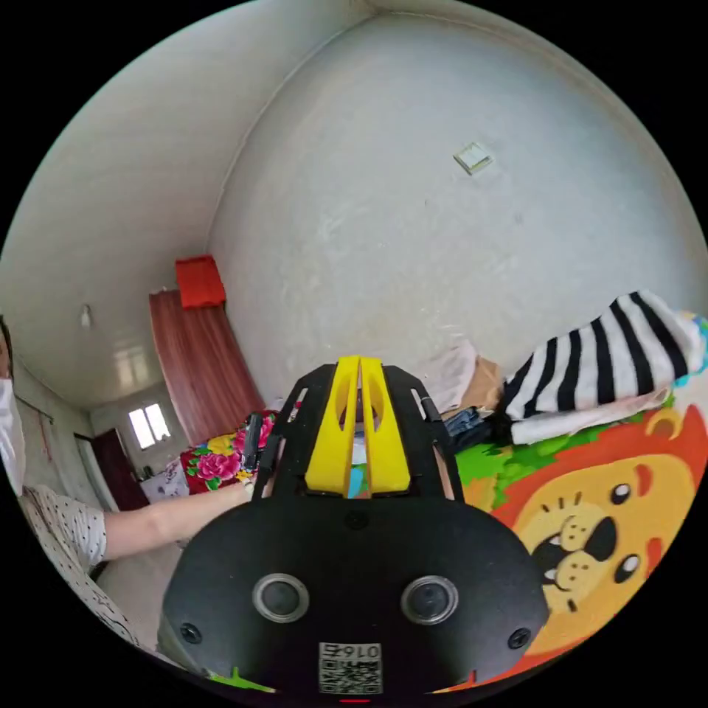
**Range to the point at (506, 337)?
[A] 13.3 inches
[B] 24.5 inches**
B

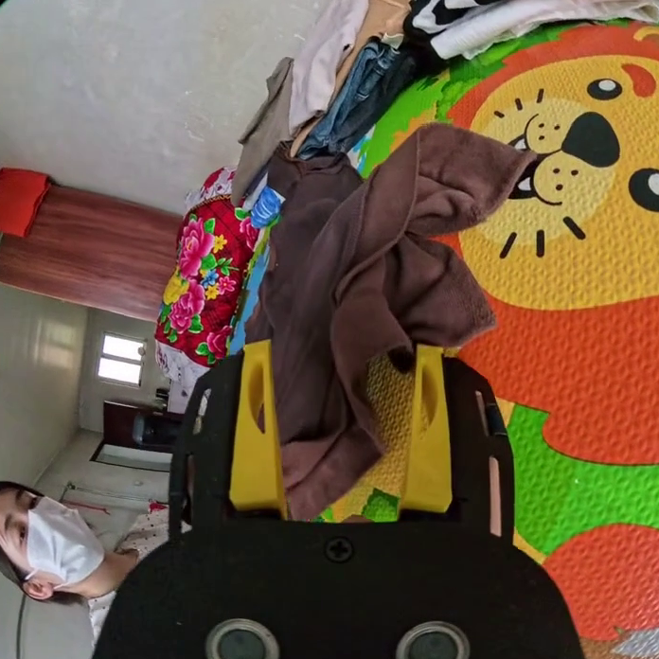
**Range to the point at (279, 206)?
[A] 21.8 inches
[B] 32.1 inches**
B

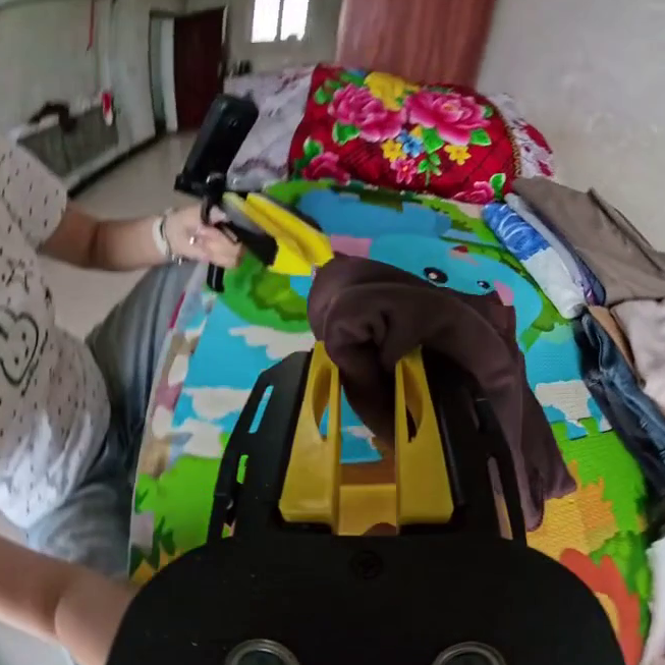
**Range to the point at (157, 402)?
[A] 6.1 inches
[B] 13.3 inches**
B

